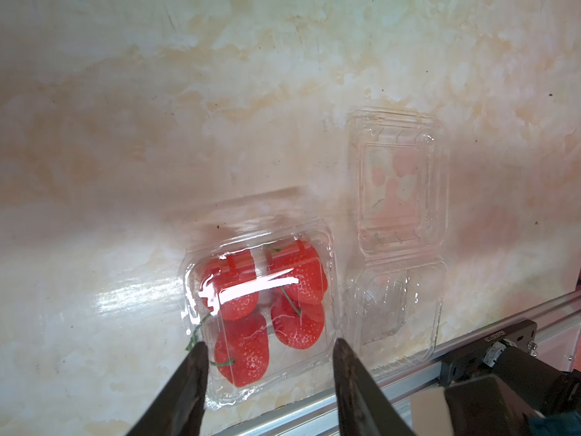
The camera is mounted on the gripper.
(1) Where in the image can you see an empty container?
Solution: column 399, row 242
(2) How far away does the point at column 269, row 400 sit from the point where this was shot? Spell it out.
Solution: Twenty-one centimetres
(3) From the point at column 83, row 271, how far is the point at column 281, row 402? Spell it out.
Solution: Nineteen centimetres
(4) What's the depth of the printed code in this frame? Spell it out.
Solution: Not in frame
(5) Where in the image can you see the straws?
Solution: Not in frame
